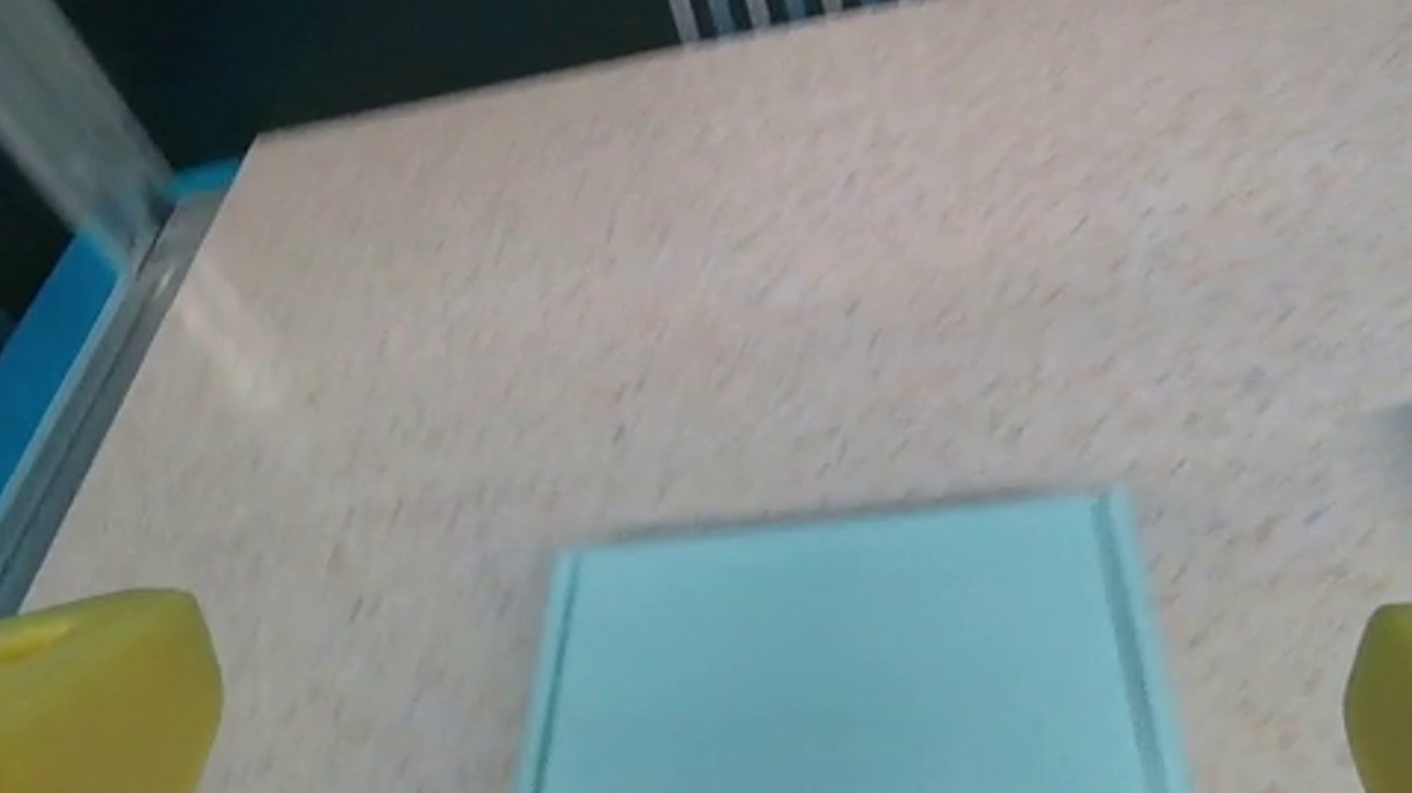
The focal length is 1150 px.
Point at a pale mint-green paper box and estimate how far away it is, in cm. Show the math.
Position in the image: (885, 726)
Edges: (529, 720), (1171, 720)
Span in the image = 1171 - 529 = 642 px
Physical span ≈ 15.2 cm
Distance = focal length · physical span / span in the image = 1150 · 15.2 / 642 = 27.2 cm
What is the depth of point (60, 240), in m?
0.589
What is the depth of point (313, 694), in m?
0.352
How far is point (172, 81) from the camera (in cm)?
59.4
